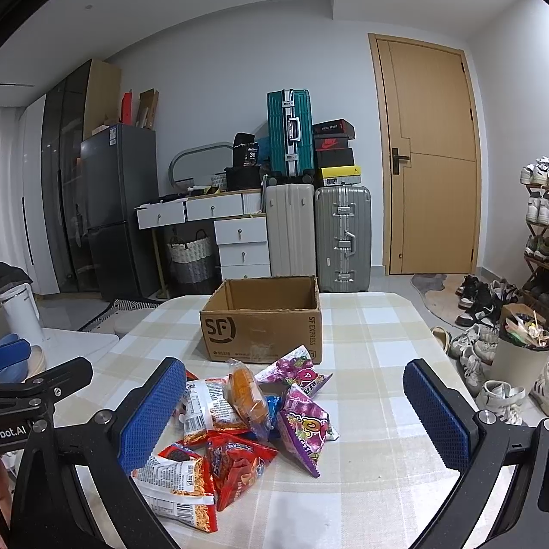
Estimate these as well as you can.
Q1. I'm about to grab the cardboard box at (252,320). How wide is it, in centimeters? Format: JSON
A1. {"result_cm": 22.4}

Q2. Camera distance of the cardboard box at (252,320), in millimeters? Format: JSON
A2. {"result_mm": 464}

